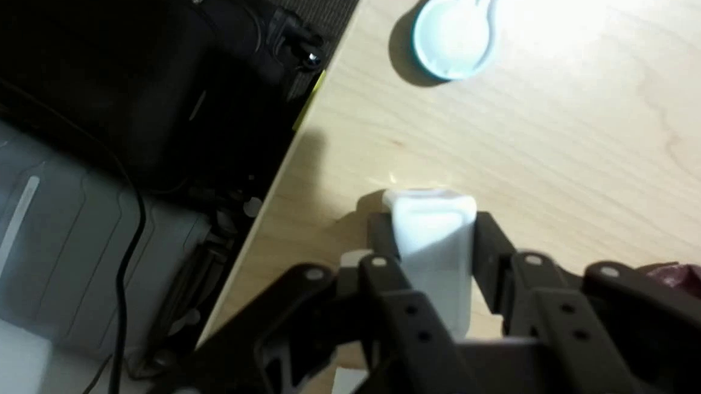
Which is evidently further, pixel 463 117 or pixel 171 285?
pixel 171 285

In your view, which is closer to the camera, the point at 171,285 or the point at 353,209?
the point at 353,209

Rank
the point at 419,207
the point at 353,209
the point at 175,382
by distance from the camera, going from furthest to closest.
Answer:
the point at 353,209, the point at 419,207, the point at 175,382

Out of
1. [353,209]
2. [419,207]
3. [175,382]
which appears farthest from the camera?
[353,209]

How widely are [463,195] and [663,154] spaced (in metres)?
0.09

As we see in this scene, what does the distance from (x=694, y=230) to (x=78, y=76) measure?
2.410 feet

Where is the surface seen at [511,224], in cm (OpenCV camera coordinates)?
(6.7, 1.1, 18.3)

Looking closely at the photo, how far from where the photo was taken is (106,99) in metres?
0.66

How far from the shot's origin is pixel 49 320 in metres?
0.77

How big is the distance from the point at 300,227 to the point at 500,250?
0.08m

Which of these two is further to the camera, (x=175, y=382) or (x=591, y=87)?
(x=591, y=87)

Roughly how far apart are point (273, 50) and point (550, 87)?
0.59 meters

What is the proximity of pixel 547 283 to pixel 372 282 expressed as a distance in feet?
0.15

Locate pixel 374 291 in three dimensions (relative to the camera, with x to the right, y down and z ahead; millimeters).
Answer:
(6, 23, 109)

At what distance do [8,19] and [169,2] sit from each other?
231mm

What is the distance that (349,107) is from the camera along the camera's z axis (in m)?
0.17

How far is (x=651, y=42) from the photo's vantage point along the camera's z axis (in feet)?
0.55

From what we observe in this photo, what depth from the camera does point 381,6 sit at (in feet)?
0.53

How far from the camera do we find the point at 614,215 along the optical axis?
7.21 inches

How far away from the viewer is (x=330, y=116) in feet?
0.56

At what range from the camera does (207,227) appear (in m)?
0.80

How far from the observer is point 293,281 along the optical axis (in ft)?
0.38

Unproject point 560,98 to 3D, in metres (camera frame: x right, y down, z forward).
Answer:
(0.081, -0.038, 0.171)
